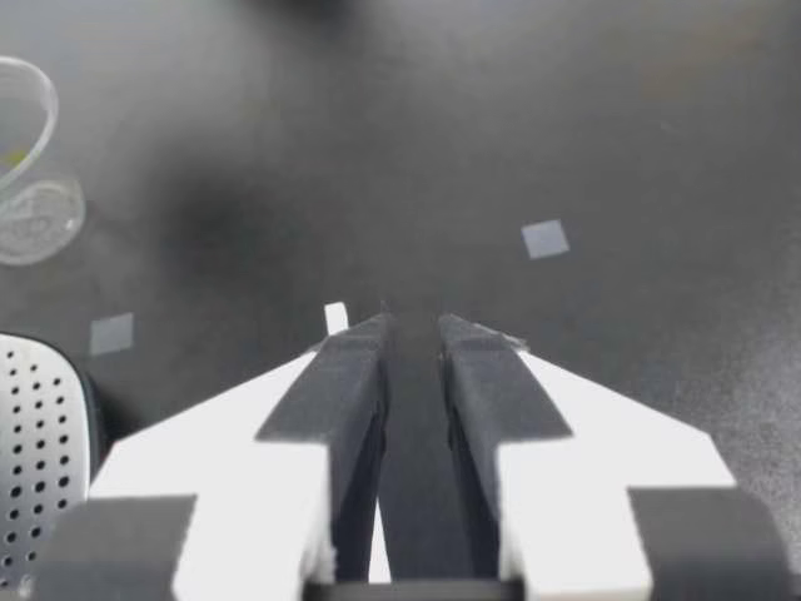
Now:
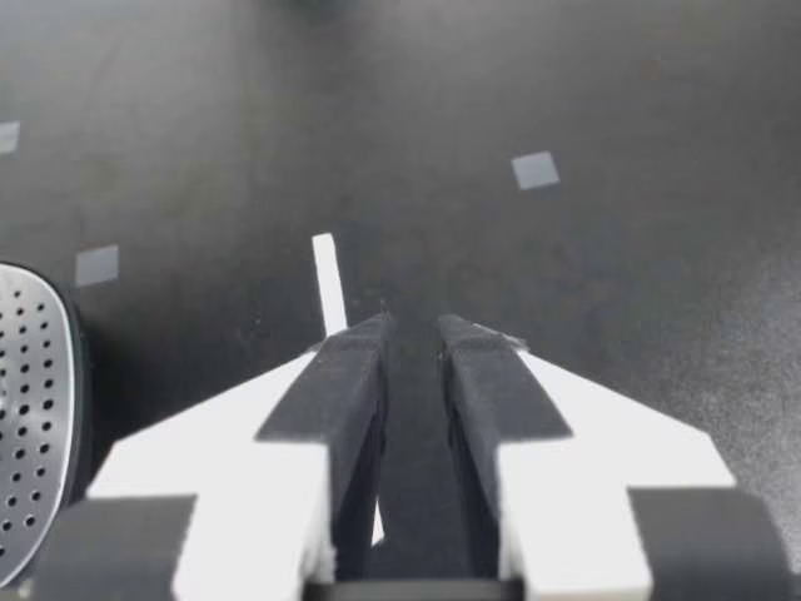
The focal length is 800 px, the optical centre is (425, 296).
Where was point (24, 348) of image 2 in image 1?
[40, 423]
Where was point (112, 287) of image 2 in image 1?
[126, 356]
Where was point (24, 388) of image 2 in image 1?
[40, 465]
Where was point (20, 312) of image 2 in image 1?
[37, 386]
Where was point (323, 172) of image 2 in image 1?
[335, 240]
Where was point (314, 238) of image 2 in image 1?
[327, 307]
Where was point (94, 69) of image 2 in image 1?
[109, 135]
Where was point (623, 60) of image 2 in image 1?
[631, 127]
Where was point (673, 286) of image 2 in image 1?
[683, 357]
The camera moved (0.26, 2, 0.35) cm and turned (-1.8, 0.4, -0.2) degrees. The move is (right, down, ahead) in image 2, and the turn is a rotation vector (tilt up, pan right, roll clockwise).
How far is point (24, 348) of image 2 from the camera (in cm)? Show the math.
Match in image 1: (40, 423)
Lens distortion: small
With the camera's turn undone = (40, 423) rotated by (1.8, -0.4, 0.2) degrees = (34, 396)
Disparity in y = 396 − 348 = 48 px
Pixels from centre = 396 − 296 = 100 px
Depth = (focal length × move down − pixels from centre × move ahead) / disparity = (800 × 2 − 100 × 0.35) / 48 = (1600 − 35) / 48 = 1565 / 48 = 32.6 cm
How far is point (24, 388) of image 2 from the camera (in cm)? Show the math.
Match in image 1: (40, 465)
Lens distortion: small
With the camera's turn undone = (40, 465) rotated by (1.8, -0.4, 0.2) degrees = (35, 438)
Disparity in y = 438 − 388 = 50 px
Pixels from centre = 438 − 296 = 142 px
Depth = (focal length × move down − pixels from centre × move ahead) / disparity = (800 × 2 − 142 × 0.35) / 50 = (1600 − 49.7) / 50 = 1550.3 / 50 = 31.0 cm
